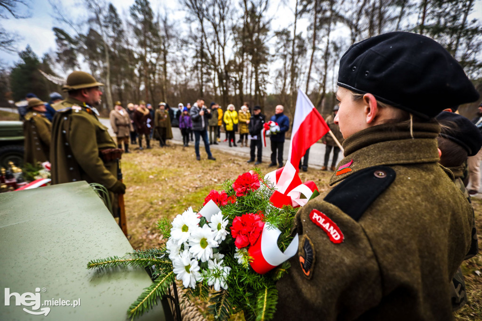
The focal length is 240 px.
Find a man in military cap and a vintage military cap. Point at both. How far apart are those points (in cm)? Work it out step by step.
Man in military cap: pixel (385, 193), depth ≈ 47.4 cm
Vintage military cap: pixel (80, 81), depth ≈ 159.9 cm
Gap across the image ≈ 148.7 cm
Depth gap = 159.9 − 47.4 = 112.5 cm
Straight-line distance = √(gap across the image² + depth gap²) = √(148.7² + 112.5²) = 186.5 cm
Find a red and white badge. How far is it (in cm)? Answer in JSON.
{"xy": [327, 226], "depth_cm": 47.6}
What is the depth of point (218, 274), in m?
0.562
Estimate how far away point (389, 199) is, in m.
0.465
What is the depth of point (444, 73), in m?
0.485
